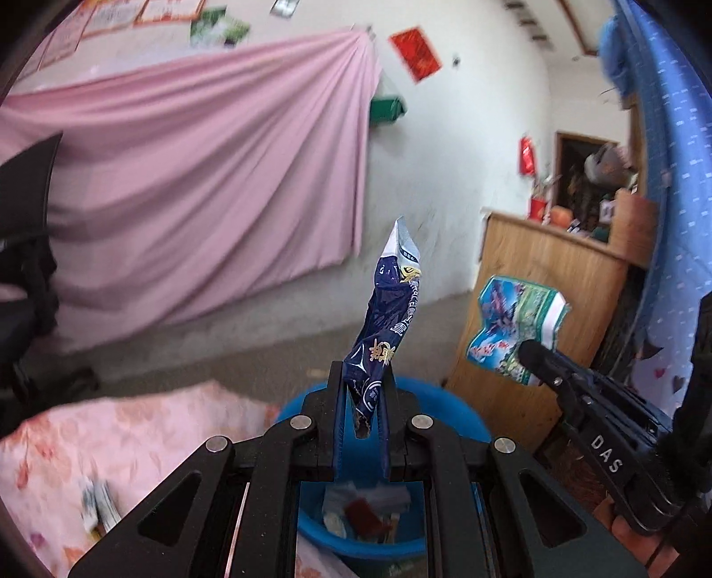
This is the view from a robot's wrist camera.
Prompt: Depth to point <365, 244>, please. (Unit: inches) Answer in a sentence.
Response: Seen from the camera, point <365, 244> lies at a depth of 51.1in.

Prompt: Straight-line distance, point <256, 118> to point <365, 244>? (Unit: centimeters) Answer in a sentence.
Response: The estimated distance from point <365, 244> to point <256, 118> is 76.7cm.

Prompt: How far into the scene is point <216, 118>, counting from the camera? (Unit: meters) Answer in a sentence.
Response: Point <216, 118> appears at a camera distance of 0.668m.

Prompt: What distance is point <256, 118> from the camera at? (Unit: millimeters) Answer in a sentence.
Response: The z-distance from the camera to point <256, 118> is 738mm.

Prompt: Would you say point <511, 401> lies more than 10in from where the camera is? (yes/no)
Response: yes

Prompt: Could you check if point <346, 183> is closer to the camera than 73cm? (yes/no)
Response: no

